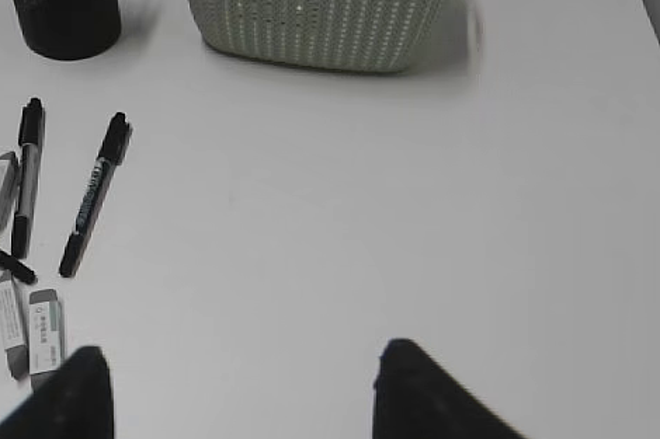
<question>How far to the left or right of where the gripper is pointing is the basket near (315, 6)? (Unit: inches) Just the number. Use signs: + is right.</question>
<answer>2.0</answer>
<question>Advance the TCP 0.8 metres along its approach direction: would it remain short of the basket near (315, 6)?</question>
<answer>no</answer>
